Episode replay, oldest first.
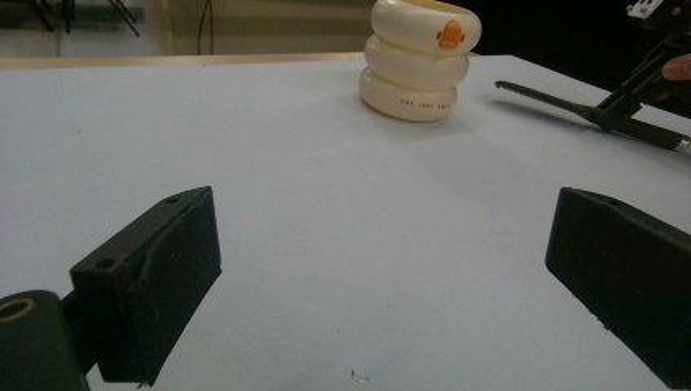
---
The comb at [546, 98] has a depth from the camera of 17.1 in.
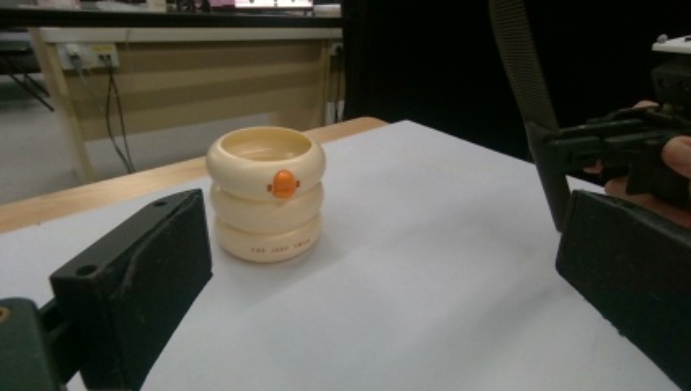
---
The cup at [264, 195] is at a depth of 10.9 in.
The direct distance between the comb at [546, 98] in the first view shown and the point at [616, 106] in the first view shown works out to 2.8 in.
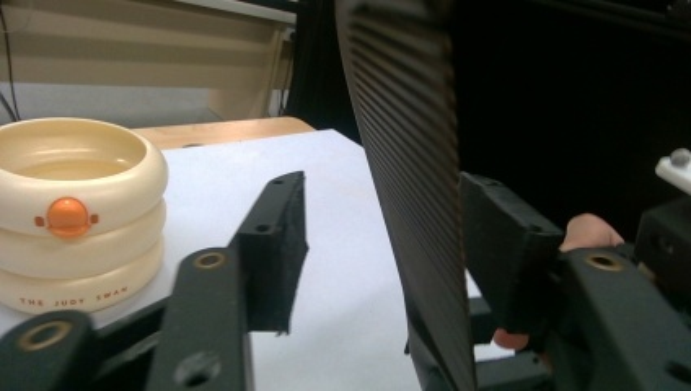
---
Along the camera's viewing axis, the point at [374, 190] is 19.4 in out.
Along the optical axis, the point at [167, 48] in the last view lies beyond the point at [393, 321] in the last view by 45.8 in.
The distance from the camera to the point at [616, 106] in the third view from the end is 15.5 in.
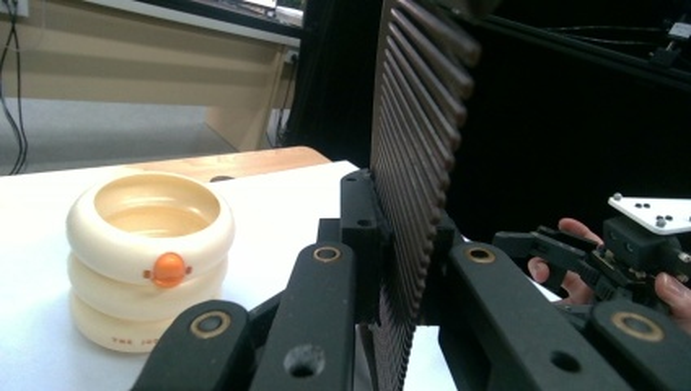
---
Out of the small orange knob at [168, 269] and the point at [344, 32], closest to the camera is the small orange knob at [168, 269].
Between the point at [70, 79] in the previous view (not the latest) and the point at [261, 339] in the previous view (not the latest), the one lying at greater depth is the point at [70, 79] in the previous view (not the latest).
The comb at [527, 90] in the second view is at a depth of 9.9 in.
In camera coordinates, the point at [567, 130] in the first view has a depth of 15.8 in.
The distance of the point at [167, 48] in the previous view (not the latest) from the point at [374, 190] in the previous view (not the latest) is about 54.8 in.
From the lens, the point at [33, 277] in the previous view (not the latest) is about 8.0 in away.
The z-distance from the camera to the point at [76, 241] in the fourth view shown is 8.2 in.
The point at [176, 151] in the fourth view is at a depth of 74.0 in.
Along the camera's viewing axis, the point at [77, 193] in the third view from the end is 17.0 in out.
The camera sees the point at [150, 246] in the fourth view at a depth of 8.1 in.
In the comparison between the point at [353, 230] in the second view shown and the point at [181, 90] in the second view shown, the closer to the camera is the point at [353, 230] in the second view shown.
